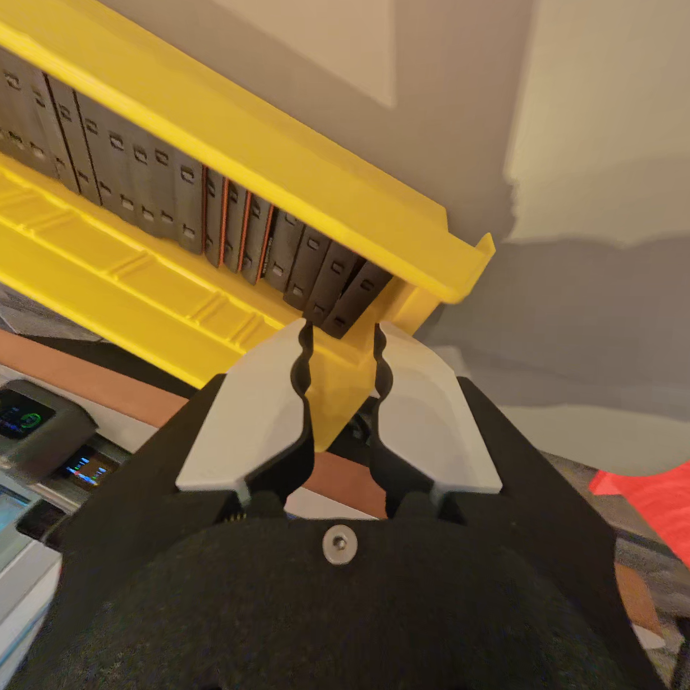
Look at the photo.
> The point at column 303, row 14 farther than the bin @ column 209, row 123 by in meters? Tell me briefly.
By about 0.04 m.
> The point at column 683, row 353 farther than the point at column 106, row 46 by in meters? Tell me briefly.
By about 0.07 m.
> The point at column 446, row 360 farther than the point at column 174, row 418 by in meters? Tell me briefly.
By about 0.13 m.
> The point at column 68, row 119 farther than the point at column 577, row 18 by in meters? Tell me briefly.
By about 0.04 m.
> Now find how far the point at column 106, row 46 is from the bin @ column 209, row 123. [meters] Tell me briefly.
Close to 0.05 m.
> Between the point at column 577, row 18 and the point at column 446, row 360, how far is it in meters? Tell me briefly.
Straight line: 0.17 m.
